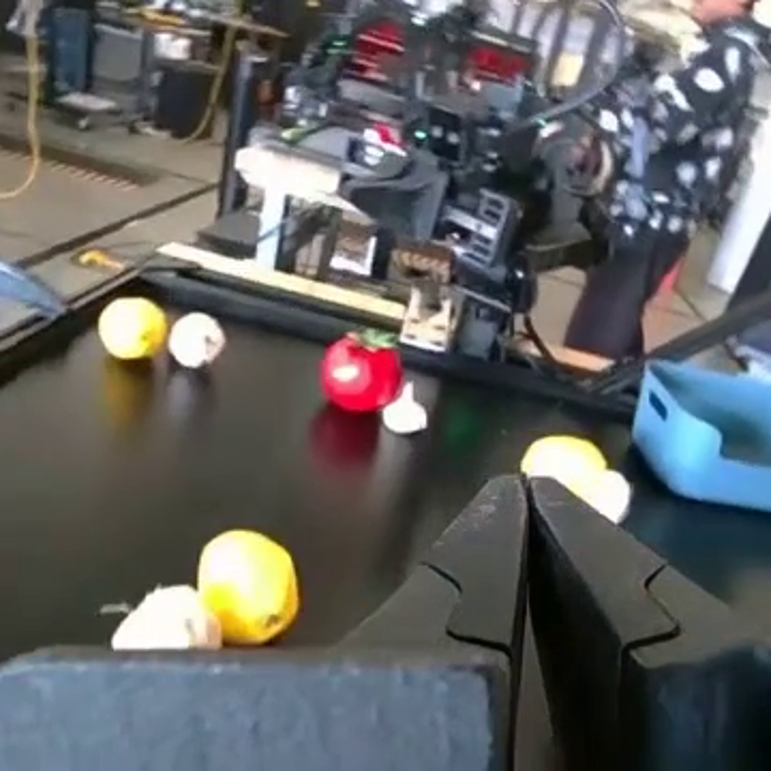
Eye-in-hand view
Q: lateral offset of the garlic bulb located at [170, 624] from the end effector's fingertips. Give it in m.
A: left by 0.143 m
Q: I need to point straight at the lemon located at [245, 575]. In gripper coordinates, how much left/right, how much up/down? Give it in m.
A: left by 0.120 m; down by 0.147 m
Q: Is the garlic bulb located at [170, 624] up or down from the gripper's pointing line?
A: down
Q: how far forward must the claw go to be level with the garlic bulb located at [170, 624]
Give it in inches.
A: 6.2 in
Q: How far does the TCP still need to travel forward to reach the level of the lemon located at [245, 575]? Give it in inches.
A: 7.6 in
